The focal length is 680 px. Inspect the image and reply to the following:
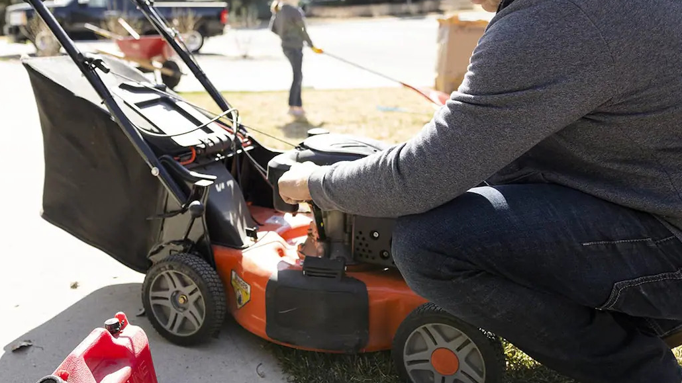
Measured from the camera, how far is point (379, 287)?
6.67 feet

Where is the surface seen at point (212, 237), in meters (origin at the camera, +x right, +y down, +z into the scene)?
(-0.45, 0.16, 2.37)

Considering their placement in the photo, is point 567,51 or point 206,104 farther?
point 206,104

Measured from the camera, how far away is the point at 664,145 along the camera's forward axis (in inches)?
57.9

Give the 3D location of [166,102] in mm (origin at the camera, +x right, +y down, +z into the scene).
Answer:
(-711, -361, 2749)

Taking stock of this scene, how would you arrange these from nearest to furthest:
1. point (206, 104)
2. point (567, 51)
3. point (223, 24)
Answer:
point (567, 51) → point (206, 104) → point (223, 24)

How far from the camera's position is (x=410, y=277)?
1698 mm

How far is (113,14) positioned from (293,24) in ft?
27.3

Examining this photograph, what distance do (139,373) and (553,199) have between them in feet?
3.79

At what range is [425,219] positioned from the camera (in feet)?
5.37

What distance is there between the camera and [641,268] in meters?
1.56

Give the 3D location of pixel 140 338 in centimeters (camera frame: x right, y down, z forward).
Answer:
(-56, 41, 189)

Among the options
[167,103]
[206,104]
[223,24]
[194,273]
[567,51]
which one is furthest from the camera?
[223,24]

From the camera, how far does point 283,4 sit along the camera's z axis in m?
7.14

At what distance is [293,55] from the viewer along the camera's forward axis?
7.09m

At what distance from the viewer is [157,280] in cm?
234

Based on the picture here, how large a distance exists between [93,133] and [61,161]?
8.7 inches

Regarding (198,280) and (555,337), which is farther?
(198,280)

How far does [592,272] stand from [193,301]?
4.22 ft

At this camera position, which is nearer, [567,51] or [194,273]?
[567,51]

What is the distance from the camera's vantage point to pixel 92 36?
16101 mm

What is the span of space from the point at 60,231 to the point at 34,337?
1.10m

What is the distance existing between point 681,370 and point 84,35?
16.5 m
